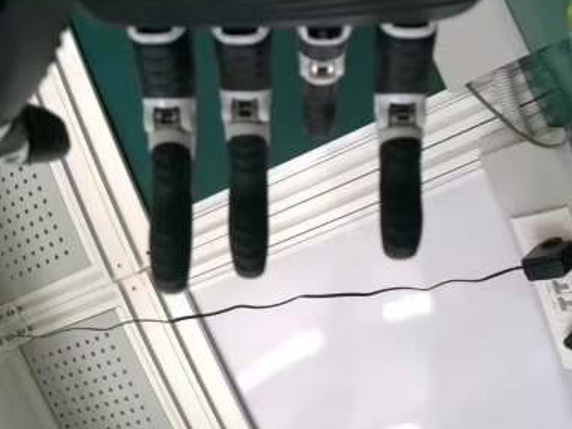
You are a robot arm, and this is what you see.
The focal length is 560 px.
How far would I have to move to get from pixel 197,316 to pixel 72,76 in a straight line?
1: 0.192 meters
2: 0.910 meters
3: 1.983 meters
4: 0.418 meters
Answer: 4
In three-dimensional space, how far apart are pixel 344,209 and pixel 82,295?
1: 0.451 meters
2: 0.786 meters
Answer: 1
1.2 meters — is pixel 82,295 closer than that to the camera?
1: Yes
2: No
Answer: 1
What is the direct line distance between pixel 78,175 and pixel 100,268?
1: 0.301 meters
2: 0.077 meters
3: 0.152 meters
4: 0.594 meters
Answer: 3
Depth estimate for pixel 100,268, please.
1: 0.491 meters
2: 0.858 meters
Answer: 2
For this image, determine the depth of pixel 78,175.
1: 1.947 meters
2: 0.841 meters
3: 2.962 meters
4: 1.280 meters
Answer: 2
